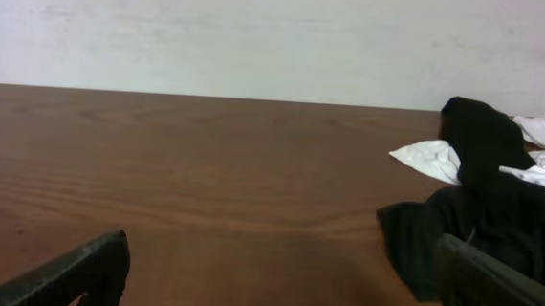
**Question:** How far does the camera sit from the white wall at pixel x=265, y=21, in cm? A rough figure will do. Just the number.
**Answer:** 55

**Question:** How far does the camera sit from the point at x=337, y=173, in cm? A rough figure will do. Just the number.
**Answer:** 41

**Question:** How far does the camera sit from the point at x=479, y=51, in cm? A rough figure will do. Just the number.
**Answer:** 55

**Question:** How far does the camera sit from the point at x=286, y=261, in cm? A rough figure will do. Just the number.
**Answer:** 29

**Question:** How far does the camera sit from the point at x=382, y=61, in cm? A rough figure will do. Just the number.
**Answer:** 57

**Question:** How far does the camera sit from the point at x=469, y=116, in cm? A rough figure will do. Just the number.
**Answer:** 50

